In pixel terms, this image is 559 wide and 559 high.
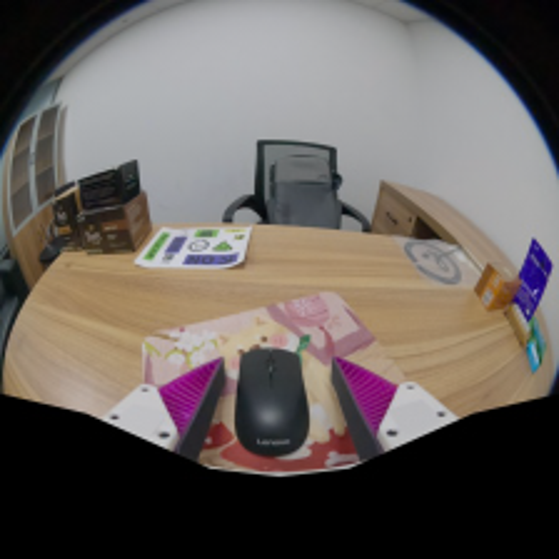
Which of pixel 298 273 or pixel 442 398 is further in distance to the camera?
pixel 298 273

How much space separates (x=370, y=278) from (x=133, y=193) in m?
0.45

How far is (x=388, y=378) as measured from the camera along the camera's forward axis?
196mm

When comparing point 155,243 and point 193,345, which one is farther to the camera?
point 155,243

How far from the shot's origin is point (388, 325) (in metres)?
0.26

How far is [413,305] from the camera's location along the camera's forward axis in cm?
29.0

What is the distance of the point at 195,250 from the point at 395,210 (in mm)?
981

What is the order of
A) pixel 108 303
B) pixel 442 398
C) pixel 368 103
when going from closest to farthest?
pixel 442 398 < pixel 108 303 < pixel 368 103

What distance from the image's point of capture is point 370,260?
37.7 centimetres

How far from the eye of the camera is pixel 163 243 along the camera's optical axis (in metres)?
0.38

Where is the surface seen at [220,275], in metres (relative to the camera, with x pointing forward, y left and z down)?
(0.318, 0.088, -0.004)

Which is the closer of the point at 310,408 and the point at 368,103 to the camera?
the point at 310,408

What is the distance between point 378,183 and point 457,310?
4.705 ft

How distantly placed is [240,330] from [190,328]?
0.06 m

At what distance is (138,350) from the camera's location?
0.660 ft

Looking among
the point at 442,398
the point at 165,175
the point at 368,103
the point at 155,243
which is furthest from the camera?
the point at 165,175

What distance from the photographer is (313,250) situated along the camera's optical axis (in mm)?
388

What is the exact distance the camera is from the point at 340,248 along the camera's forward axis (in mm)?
402

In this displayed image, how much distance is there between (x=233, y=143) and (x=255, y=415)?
5.051 ft

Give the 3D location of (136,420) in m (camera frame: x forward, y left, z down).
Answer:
(0.063, 0.063, 0.062)

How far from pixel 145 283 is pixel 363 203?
1.60 m

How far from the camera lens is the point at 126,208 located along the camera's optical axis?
0.30m

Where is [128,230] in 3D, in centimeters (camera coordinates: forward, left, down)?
(32.2, 27.7, -8.7)
